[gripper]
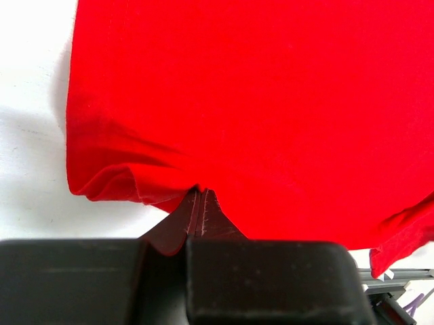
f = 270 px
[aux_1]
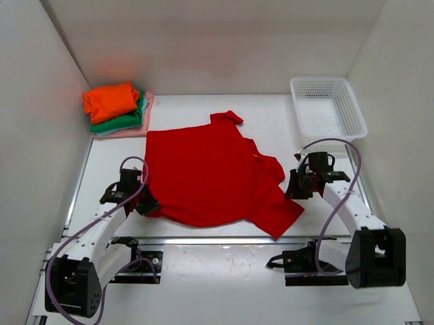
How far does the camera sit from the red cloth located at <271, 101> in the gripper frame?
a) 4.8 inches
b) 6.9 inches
b
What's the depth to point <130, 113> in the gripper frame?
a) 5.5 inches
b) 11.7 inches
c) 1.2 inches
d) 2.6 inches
a
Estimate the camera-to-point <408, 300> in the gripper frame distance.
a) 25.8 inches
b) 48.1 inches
a
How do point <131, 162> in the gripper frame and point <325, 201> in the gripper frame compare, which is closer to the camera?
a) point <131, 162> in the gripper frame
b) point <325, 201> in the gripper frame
a
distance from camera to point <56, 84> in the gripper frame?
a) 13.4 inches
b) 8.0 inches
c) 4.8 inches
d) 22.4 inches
c
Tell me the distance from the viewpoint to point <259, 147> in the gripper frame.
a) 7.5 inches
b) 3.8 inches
a
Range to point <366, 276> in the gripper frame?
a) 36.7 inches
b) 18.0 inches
b
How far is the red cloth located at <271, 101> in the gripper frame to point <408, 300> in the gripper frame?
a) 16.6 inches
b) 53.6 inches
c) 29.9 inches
c
